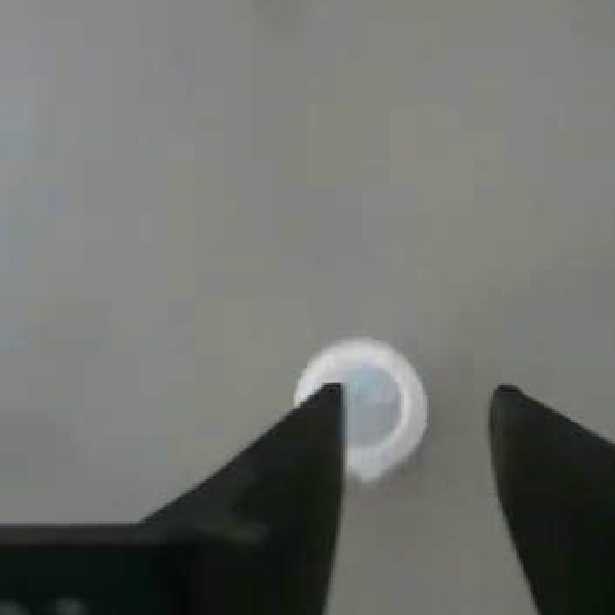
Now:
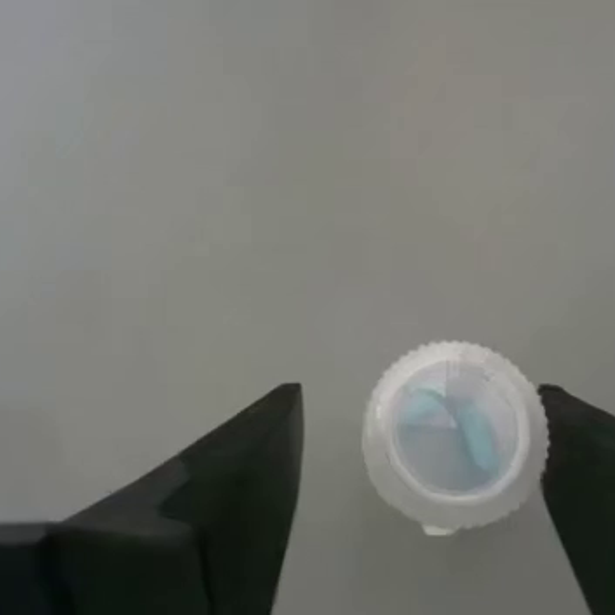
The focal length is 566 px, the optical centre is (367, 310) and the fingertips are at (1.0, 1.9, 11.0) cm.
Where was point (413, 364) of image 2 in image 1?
[328, 358]
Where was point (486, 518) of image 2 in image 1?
[394, 459]
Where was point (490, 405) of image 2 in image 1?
[380, 377]
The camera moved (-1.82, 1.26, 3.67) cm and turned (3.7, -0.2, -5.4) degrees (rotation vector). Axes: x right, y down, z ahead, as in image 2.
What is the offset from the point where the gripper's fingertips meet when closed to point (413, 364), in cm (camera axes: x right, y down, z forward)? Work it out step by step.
Match in image 1: (328, 358)
Lens distortion: small
Corrected for the turn = (328, 358) rotated by (-3.7, 0.2, 5.4) degrees = (324, 391)
Shift in x = 324 - 413 = -89 px
Pixels from centre = 324 - 367 = -43 px
Depth = (focal length × move right - pixels from centre × move ahead) / shift = (566 × (-1.82) - (-43) × 3.67) / (-89) = (-1030.12 - (-157.81)) / (-89) = -872.31 / (-89) = 9.8 cm
Right of the camera = (x - centre x) × depth / focal length = (413 - 367) × 9.8 / 566 = 0.8 cm
Down from the camera = (y - centre y) × depth / focal length = (364 - 310) × 9.8 / 566 = 0.9 cm
From the fingertips = (right, down, depth) - fingertips = (0.8, 0.9, 9.8) - (1.0, 1.9, 11.0) = (-0.2, -1.0, -1.2) cm
Between the fingers? maybe
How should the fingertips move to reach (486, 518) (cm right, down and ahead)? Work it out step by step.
Match in image 1: (394, 459)
Lens distortion: small
Corrected for the turn = (394, 459) rotated by (-3.7, 0.2, 5.4) degrees = (380, 501)
Shift in x = 380 - 486 = -106 px
Pixels from centre = 380 - 367 = 13 px
Depth = (focal length × move right - pixels from centre × move ahead) / shift = (566 × (-1.82) - 13 × 3.67) / (-106) = (-1030.12 - 47.71) / (-106) = -1077.83 / (-106) = 10.2 cm
Right of the camera = (x - centre x) × depth / focal length = (486 - 367) × 10.2 / 566 = 2.1 cm
Down from the camera = (y - centre y) × depth / focal length = (518 - 310) × 10.2 / 566 = 3.7 cm
From the fingertips = (right, down, depth) - fingertips = (2.1, 3.7, 10.2) - (1.0, 1.9, 11.0) = (1.1, 1.8, -0.8) cm
Between the fingers? maybe
